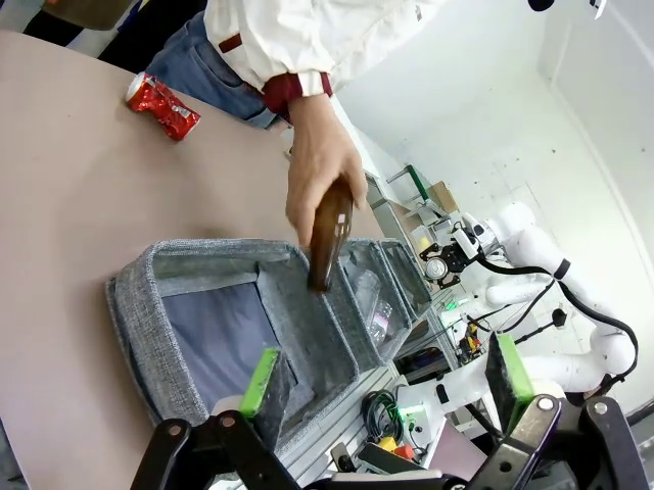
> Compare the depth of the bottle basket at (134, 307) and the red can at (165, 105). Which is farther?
The red can
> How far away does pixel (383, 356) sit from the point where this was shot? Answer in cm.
60.8 centimeters
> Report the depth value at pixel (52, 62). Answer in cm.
35.7 centimeters
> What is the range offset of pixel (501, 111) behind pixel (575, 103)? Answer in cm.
53.8 centimeters
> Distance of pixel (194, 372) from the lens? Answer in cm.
36.8 centimeters
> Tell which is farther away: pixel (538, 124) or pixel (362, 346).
Pixel (538, 124)
